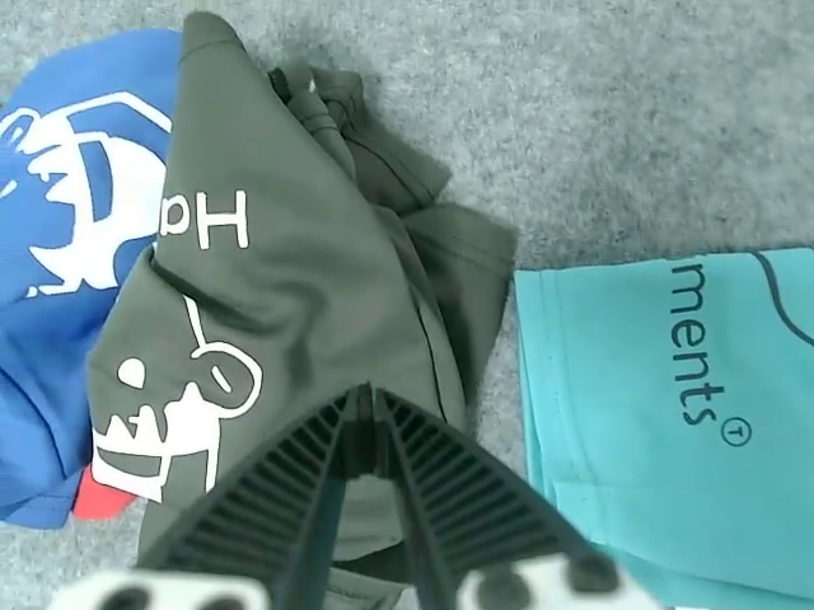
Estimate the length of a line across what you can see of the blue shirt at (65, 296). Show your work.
Real size ≈ 20.7 cm
Opposite edges: (39, 526), (94, 42)
Apparent size = √((94 - 39)² + (526 - 42)²) = 487 px
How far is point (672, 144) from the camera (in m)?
0.25
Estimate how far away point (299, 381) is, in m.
0.21
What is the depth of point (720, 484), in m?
0.24
